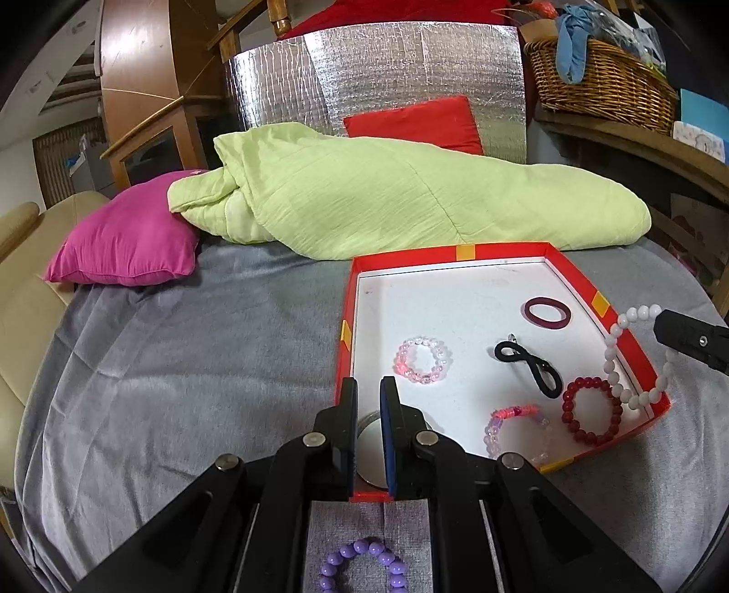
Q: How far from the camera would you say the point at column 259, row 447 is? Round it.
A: Somewhere near 20 centimetres.
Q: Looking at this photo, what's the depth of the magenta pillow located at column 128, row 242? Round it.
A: It's 37 centimetres away.
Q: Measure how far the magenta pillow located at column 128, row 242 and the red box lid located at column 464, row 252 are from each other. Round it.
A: Straight line: 57 centimetres.
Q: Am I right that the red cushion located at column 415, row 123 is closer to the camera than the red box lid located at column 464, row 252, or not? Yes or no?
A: No
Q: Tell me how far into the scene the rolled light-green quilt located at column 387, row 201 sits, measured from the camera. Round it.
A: I'd say 36 centimetres.
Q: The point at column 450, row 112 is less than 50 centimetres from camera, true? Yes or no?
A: No
